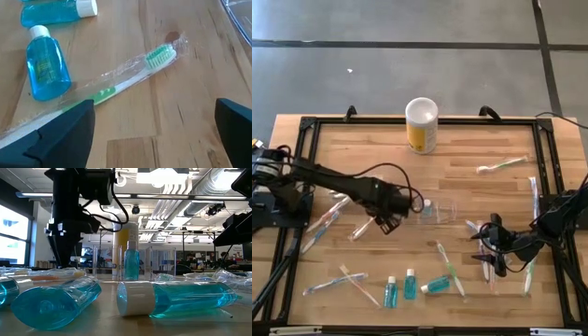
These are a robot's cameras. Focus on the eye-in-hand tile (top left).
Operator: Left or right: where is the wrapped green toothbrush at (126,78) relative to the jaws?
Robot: Left
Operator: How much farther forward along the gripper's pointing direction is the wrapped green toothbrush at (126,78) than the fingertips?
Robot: 11 cm
